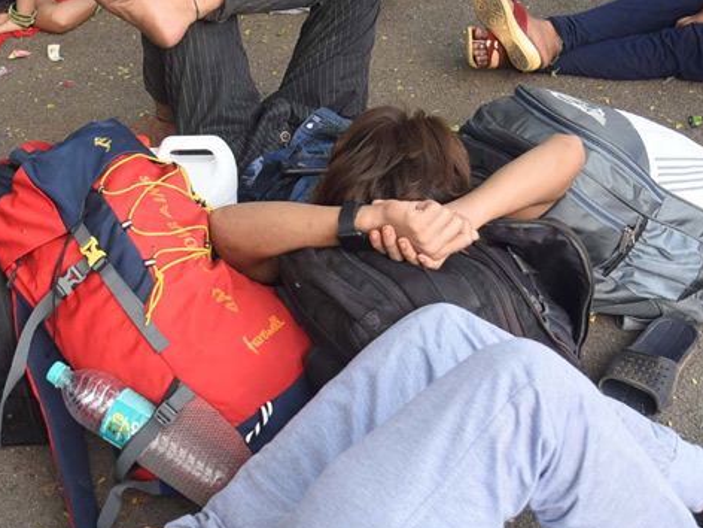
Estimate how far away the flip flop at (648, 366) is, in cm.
270.5
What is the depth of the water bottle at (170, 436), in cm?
232.2
